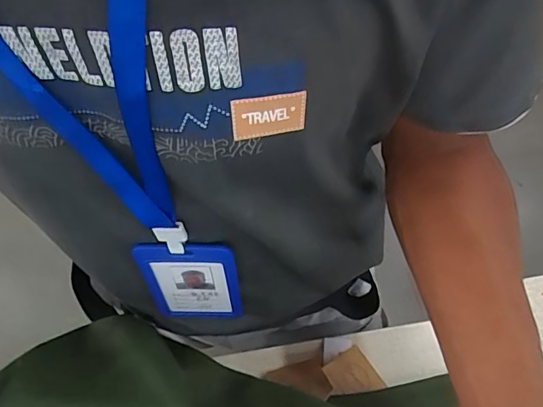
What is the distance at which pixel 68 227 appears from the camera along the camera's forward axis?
12.13 inches

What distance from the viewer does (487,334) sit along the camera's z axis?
0.960 ft

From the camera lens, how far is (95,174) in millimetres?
250

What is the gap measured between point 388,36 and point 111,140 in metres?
0.140

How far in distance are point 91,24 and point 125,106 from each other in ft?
0.120

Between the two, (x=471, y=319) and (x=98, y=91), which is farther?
(x=471, y=319)

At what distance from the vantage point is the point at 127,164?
0.251 metres

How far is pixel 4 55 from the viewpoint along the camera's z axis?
194 millimetres

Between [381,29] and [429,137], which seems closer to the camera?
[381,29]

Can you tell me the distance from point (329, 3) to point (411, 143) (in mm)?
174

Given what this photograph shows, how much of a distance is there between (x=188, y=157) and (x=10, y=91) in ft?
0.265

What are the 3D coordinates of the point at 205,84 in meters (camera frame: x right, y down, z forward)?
(-0.027, -0.049, 0.194)

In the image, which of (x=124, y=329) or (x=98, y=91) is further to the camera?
(x=124, y=329)

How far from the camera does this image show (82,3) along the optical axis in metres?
0.175

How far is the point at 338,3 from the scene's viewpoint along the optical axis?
18.6cm

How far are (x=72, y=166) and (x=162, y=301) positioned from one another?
168 millimetres

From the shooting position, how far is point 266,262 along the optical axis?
1.107ft

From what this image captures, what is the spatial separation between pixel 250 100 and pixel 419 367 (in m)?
0.437

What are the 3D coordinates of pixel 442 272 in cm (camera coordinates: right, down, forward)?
(11.6, 4.7, 32.0)

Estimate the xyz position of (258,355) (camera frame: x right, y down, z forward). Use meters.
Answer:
(-0.015, 0.175, 0.547)

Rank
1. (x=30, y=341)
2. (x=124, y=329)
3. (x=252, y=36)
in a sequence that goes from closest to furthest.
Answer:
(x=252, y=36), (x=124, y=329), (x=30, y=341)

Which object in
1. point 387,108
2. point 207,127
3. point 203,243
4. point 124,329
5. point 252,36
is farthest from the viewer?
point 124,329

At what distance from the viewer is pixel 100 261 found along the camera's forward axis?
1.129 ft
